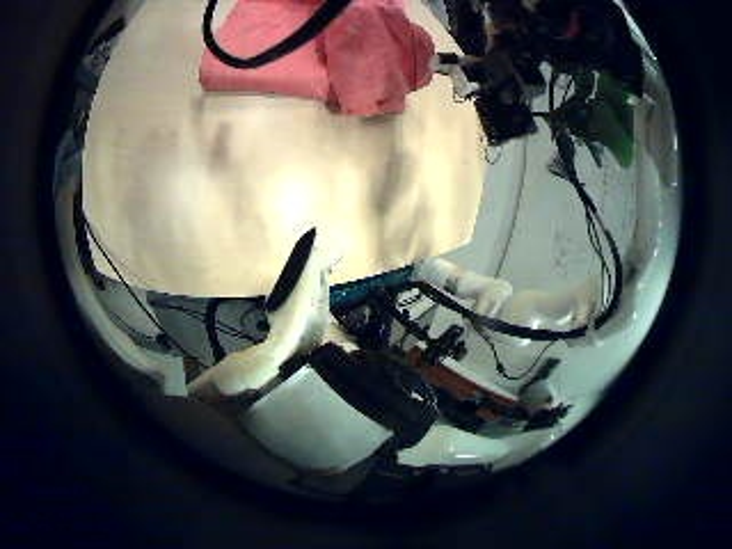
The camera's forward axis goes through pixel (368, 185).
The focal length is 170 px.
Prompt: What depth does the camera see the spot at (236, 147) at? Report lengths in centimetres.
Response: About 18.5 cm.

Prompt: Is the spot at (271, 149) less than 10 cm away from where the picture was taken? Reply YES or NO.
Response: NO

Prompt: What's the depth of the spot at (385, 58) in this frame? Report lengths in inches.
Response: Estimated at 7.6 in.

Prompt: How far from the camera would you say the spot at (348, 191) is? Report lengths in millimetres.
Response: That's 301 mm.

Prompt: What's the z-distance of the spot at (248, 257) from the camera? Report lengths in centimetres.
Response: I'd estimate 21.0 cm.

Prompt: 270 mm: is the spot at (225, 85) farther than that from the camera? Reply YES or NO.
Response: NO

